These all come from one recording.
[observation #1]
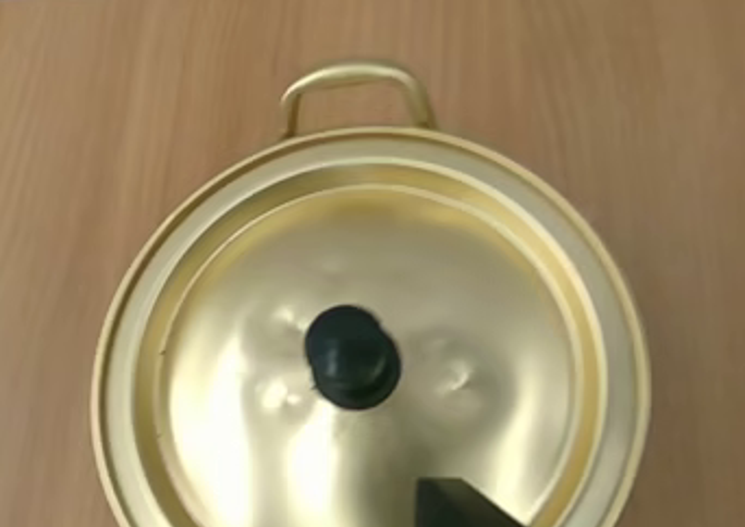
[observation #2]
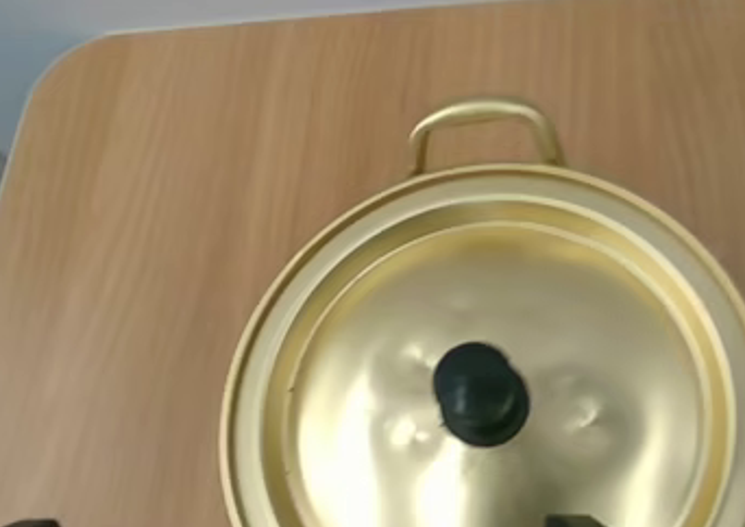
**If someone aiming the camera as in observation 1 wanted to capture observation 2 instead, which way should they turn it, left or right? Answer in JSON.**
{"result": "left"}

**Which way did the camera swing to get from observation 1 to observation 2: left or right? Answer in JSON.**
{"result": "left"}

